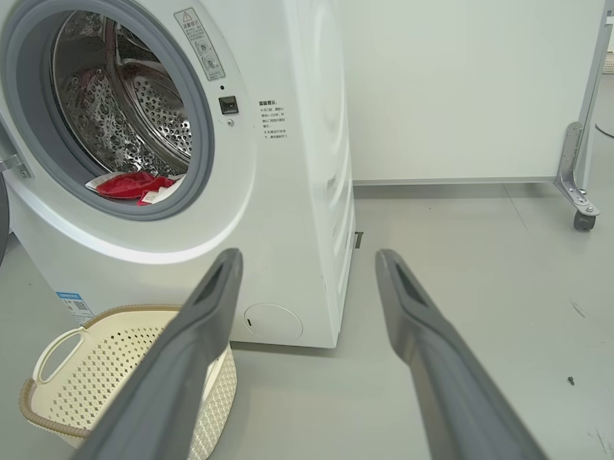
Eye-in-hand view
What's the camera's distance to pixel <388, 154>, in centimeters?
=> 103.1
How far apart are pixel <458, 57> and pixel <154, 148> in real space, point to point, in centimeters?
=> 75.0
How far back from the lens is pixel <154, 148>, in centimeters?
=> 74.9
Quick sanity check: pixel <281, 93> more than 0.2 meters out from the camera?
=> yes
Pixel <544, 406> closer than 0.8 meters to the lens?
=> yes
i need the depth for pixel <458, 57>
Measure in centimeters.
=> 87.5
